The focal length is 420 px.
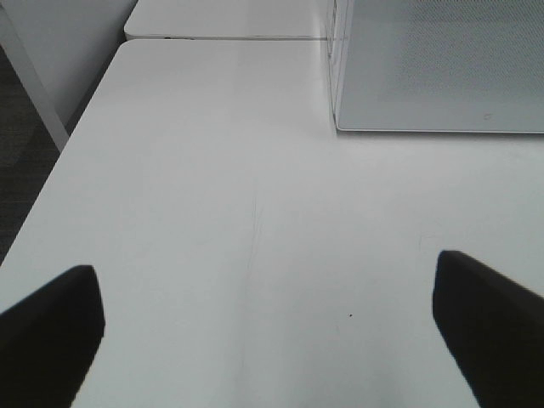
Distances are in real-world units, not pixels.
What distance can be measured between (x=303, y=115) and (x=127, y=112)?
0.243 m

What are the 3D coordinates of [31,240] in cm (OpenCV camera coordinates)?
(-25.0, 5.7, 44.4)

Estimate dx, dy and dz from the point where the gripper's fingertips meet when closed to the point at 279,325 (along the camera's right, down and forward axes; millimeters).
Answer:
(8, 93, 254)

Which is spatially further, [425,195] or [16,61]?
[16,61]

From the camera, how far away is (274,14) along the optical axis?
762 mm

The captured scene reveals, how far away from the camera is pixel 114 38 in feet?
2.403

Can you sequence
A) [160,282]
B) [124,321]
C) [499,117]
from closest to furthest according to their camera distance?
[124,321]
[160,282]
[499,117]

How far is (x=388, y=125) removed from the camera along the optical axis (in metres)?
0.521

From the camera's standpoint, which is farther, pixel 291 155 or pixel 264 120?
pixel 264 120

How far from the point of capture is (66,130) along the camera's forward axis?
610mm

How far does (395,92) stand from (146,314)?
0.354 metres

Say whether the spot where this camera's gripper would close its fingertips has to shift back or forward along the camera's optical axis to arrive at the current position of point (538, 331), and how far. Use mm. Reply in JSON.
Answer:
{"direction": "back", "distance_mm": 41}

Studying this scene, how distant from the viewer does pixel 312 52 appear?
2.220ft

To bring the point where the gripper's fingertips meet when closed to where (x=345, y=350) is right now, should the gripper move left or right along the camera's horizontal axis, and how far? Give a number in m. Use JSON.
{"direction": "right", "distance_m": 0.064}

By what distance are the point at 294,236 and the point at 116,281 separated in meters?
0.181

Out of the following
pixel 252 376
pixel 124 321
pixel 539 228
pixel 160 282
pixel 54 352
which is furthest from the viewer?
pixel 539 228

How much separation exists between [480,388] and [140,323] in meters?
0.333

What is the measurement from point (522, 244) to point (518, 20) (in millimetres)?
222

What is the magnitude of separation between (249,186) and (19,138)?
1837 mm

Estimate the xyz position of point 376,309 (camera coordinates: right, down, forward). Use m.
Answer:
(0.097, 0.113, 0.383)

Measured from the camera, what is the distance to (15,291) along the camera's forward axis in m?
0.404

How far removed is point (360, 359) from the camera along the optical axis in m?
0.353

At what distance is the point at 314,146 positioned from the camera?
53.0cm

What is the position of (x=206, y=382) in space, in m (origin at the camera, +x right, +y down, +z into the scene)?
(-0.052, 0.161, 0.344)

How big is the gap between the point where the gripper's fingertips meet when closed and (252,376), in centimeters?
25.9

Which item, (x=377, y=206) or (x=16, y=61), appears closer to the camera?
(x=377, y=206)

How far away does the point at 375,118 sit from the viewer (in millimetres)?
512
